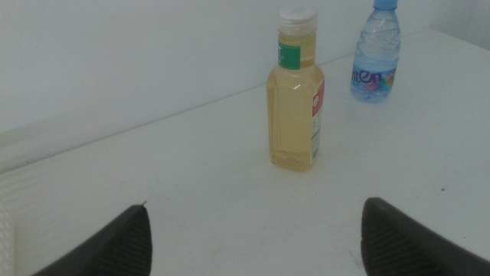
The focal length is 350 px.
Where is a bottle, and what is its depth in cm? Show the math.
Pixel: (296, 77)
Opposite edges: (266, 88), (323, 88)
Span in the image = 323 − 266 = 57 px
Real span ≈ 6.4 cm
Depth = focal length × real span ÷ span in the image = 350 × 6.4 ÷ 57 = 39.3 cm
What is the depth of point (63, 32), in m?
0.450
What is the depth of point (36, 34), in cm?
43.7
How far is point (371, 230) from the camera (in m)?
0.110
